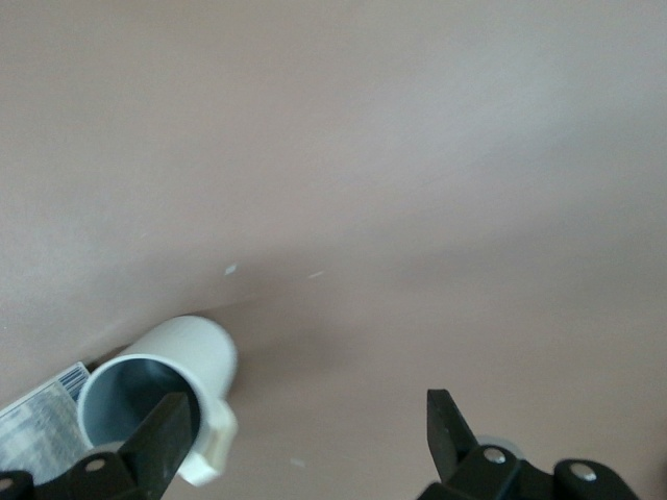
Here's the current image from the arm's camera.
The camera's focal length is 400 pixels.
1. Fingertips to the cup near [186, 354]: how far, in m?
0.13 metres
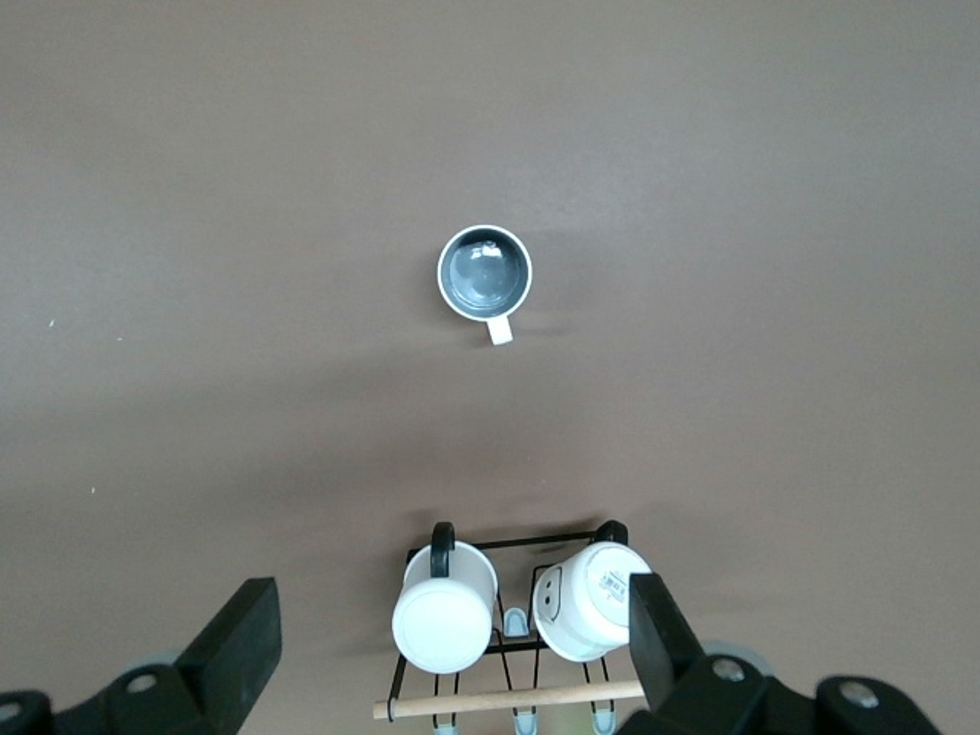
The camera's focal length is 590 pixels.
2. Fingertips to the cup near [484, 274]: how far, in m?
0.44 metres
